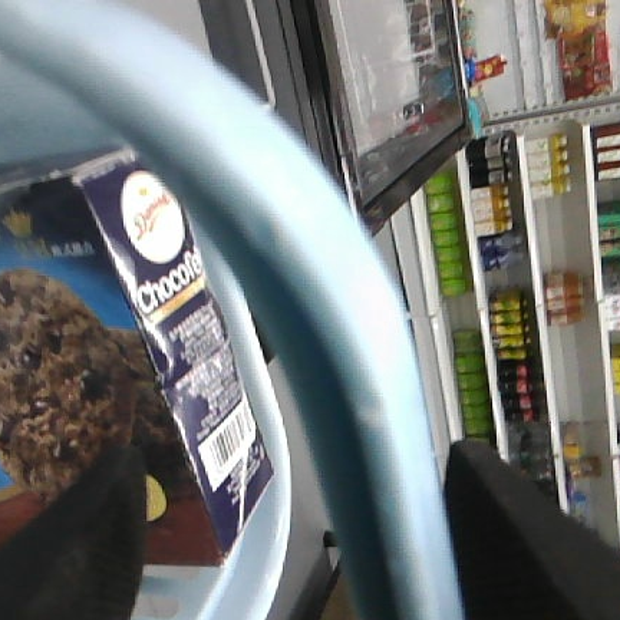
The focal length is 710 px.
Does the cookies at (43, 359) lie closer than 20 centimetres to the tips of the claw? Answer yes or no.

yes

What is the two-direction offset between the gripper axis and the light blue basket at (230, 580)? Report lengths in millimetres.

Go 21 millimetres to the left and 100 millimetres down.

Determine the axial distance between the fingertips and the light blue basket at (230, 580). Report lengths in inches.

3.5 inches forward.

